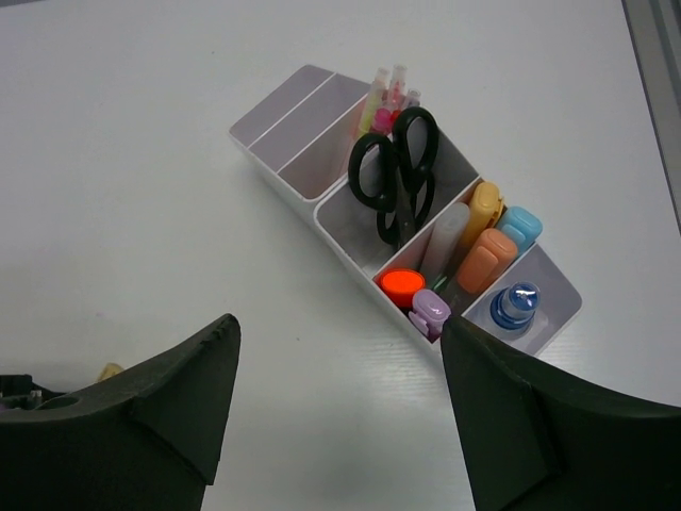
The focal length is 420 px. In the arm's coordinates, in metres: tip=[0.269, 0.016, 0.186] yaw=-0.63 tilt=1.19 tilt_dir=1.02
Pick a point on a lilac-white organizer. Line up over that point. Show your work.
Lilac-white organizer: pixel (296, 135)
Going straight down, the gripper lands at: (388, 370)
Offset right in the picture ≈ -0.056 m
Offset up in the picture ≈ 0.171 m
Picture right, in the arm's axes = (cos(yaw), sin(yaw)) = (cos(-0.63), sin(-0.63)) = (0.808, -0.589)
Picture up, in the arm's axes = (-sin(yaw), cos(yaw)) = (0.589, 0.808)
Move = offset right × picture right + offset up × picture up = -0.056 × (0.808, -0.589) + 0.171 × (0.589, 0.808) = (0.055, 0.171) m
Target = tip + move = (0.269, 0.016) + (0.055, 0.171) = (0.324, 0.187) m
Distance to move = √(0.055² + 0.171²) = 0.180 m
Lined up to begin with (within 0.02 m)? 0.180 ≥ 0.02, so no
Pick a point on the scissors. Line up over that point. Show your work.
Scissors: pixel (402, 180)
Going straight down, the gripper lands at: (388, 370)
Offset right in the picture ≈ 0.023 m
Offset up in the picture ≈ 0.106 m
Picture right, in the arm's axes = (cos(yaw), sin(yaw)) = (cos(-0.63), sin(-0.63)) = (0.808, -0.589)
Picture up, in the arm's axes = (-sin(yaw), cos(yaw)) = (0.589, 0.808)
Move = offset right × picture right + offset up × picture up = 0.023 × (0.808, -0.589) + 0.106 × (0.589, 0.808) = (0.081, 0.072) m
Target = tip + move = (0.269, 0.016) + (0.081, 0.072) = (0.350, 0.088) m
Distance to move = √(0.081² + 0.072²) = 0.108 m
Lined up to begin with (within 0.02 m)? 0.108 ≥ 0.02, so no
